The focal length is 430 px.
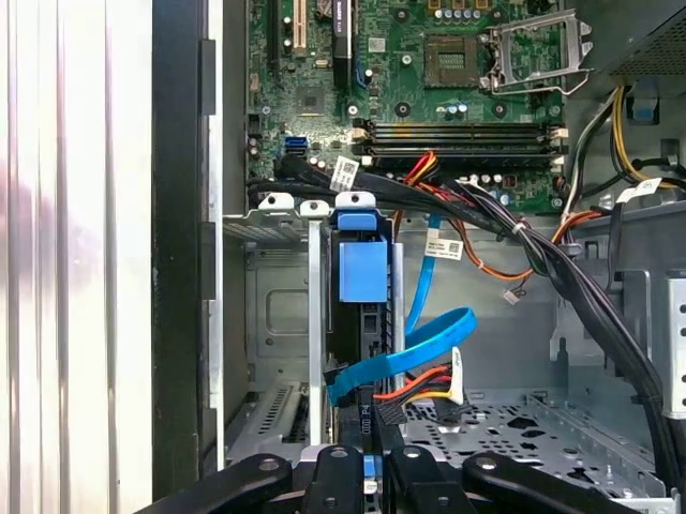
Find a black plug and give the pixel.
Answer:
(370,423)

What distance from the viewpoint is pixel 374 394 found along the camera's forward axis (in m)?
0.18

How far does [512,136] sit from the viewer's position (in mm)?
318

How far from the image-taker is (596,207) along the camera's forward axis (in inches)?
11.99

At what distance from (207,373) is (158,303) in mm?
34

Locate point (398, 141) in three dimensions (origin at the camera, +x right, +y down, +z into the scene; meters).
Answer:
(0.043, -0.090, 0.319)

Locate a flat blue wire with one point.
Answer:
(440,337)

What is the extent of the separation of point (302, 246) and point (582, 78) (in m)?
0.24

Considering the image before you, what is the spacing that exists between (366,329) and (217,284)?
6.7cm

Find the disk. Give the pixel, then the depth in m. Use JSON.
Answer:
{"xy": [361, 269], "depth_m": 0.185}

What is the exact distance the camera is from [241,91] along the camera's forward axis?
31.0cm

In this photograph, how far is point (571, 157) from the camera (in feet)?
1.09

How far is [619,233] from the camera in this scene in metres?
0.25

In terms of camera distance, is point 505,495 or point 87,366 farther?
point 87,366

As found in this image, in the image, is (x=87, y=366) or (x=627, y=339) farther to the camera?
(x=87, y=366)

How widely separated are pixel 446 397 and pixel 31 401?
1.113 ft

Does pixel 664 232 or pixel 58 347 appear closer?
pixel 664 232

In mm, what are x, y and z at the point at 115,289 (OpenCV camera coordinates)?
(-183, 23, 343)

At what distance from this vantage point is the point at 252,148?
1.041 ft

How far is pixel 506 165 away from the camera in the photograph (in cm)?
31.9
